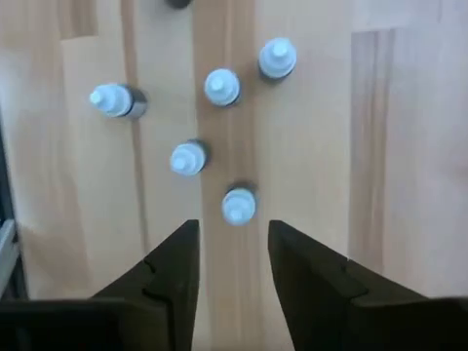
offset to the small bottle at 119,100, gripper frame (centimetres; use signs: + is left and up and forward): [+5.5, +3.5, +7.5]
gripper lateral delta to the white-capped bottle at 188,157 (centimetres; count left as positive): +1.8
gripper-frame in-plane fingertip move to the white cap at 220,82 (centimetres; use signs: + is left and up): [+0.3, +4.5]
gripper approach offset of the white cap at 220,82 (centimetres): 5.7
